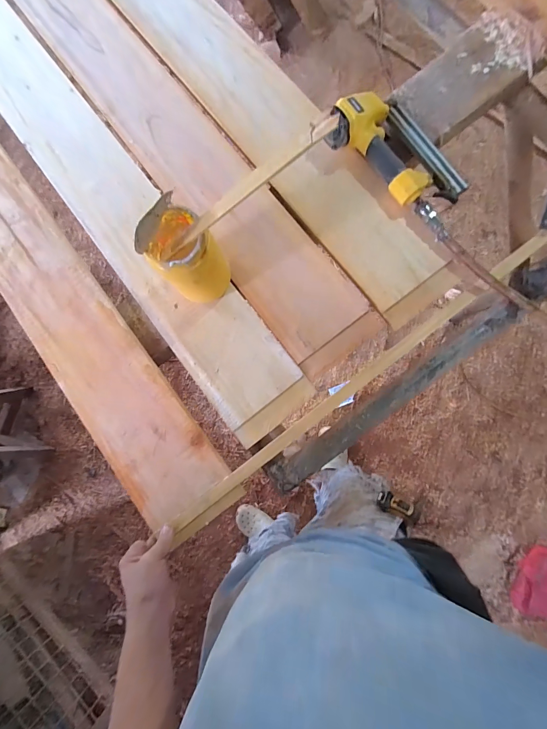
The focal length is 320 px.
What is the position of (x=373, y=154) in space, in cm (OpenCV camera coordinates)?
(16.6, -34.7, 53.3)

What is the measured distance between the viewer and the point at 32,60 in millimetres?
660

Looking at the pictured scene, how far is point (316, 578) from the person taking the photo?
35.9cm

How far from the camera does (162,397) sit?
550 mm

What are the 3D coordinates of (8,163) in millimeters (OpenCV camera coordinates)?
(-525, -399, 639)

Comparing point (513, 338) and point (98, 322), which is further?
point (513, 338)

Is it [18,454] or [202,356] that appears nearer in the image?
[202,356]

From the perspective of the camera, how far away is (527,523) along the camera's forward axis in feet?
3.969

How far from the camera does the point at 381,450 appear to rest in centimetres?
129.0

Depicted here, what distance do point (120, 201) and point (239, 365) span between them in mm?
370

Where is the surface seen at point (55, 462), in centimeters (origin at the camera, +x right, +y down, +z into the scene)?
(-91.7, 41.1, 135.9)

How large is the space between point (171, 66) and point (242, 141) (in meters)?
0.225

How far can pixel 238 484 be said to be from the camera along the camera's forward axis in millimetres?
530

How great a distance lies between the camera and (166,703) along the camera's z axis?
384 millimetres

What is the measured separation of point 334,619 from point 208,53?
2.990ft

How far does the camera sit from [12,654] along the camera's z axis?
3.508ft

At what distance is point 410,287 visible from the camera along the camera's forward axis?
1.766 feet

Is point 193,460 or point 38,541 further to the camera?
point 38,541

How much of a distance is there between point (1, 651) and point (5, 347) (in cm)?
114.2

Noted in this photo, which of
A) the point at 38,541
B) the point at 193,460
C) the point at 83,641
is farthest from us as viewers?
the point at 38,541

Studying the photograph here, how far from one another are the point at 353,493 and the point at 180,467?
359mm

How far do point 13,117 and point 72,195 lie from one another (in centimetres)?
22.2

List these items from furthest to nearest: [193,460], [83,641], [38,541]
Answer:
1. [38,541]
2. [83,641]
3. [193,460]
